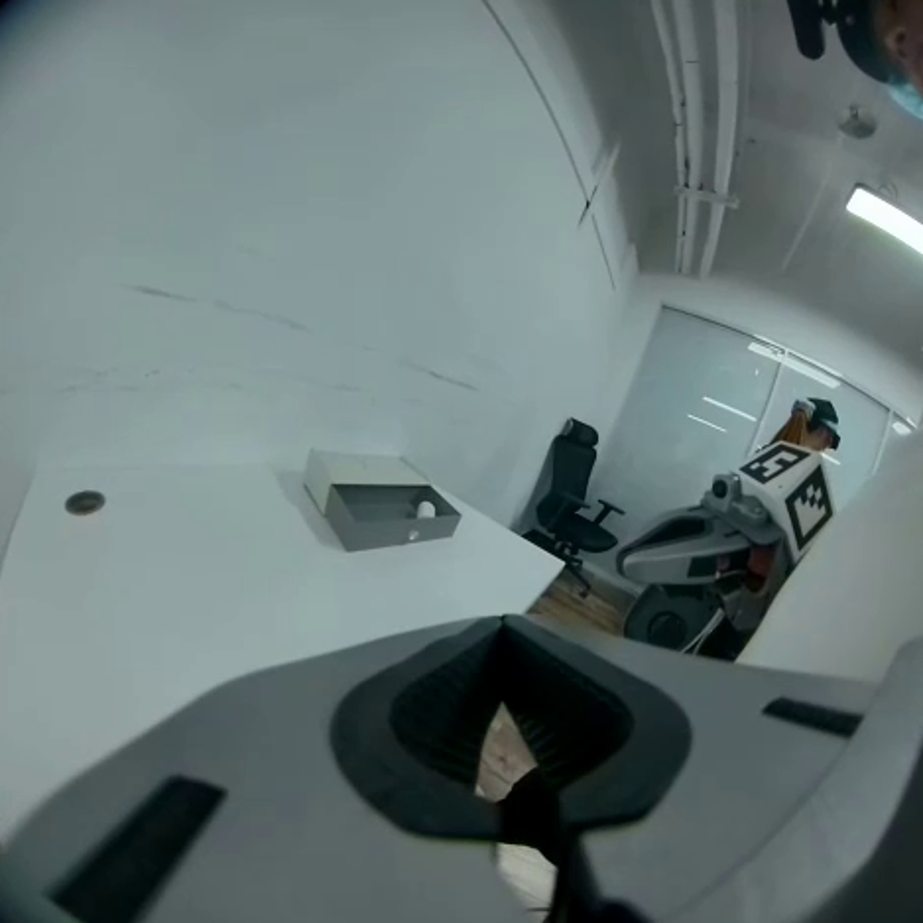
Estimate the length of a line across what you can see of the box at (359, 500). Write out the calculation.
Physical span ≈ 26.4 cm
Endpoints: (313, 500), (445, 500)
Span in pixels = 445 − 313 = 132 px
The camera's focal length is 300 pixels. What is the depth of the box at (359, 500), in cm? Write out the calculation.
Distance = focal length × physical span ÷ span in pixels = 300 × 26.4 ÷ 132 = 60.0 cm
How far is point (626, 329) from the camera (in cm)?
230.0
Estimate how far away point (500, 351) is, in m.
1.109
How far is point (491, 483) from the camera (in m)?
1.580
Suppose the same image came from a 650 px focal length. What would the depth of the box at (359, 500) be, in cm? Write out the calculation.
Distance = focal length × physical span ÷ span in pixels = 650 × 26.4 ÷ 132 = 130.0 cm
